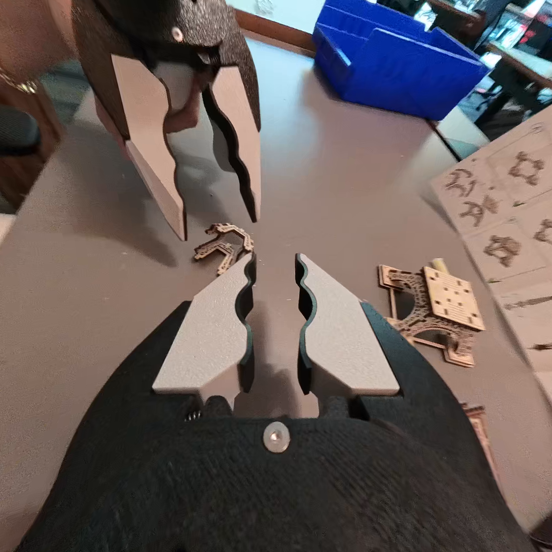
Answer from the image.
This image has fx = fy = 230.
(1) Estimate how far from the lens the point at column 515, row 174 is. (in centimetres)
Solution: Roughly 26.6 centimetres.
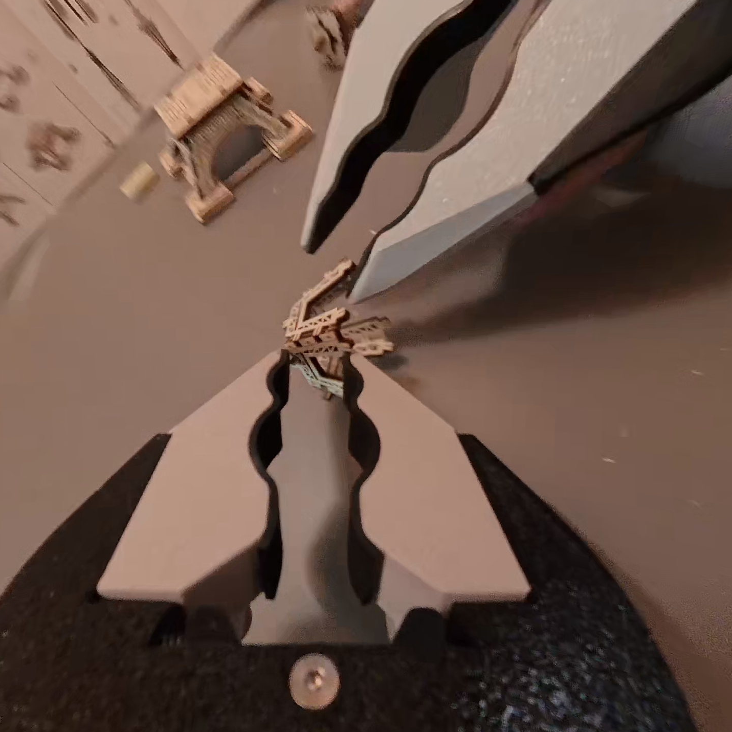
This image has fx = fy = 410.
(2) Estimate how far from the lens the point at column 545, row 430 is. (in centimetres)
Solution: Roughly 14.4 centimetres.
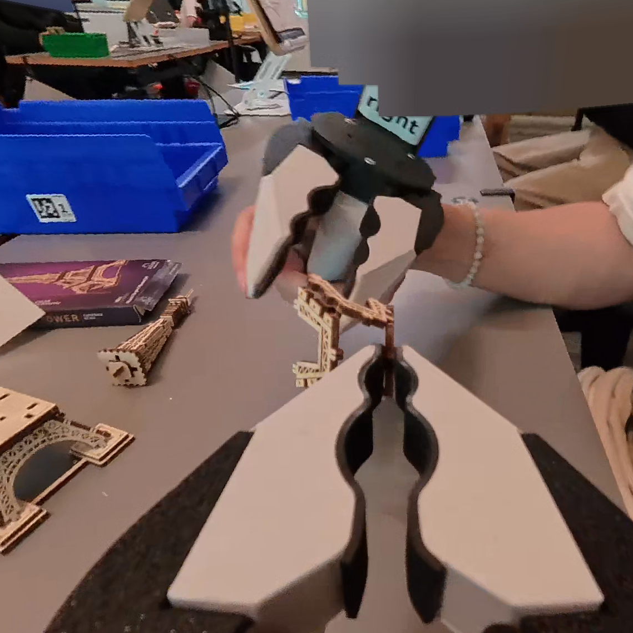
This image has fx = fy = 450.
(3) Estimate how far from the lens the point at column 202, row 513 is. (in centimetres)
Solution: Roughly 7.7 centimetres.
